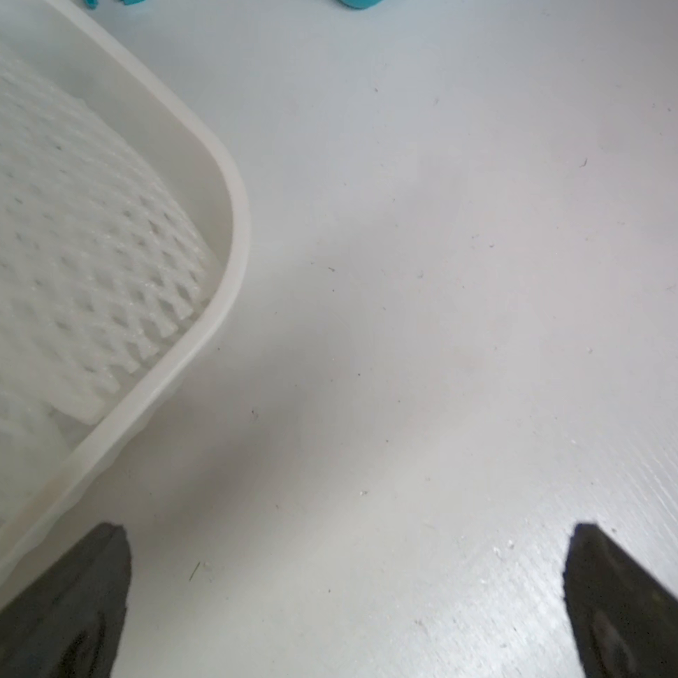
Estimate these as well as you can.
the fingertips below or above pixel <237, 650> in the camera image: above
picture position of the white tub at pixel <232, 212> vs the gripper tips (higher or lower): higher
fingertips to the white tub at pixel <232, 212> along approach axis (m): 0.076
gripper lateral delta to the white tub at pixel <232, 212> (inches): left 1.4
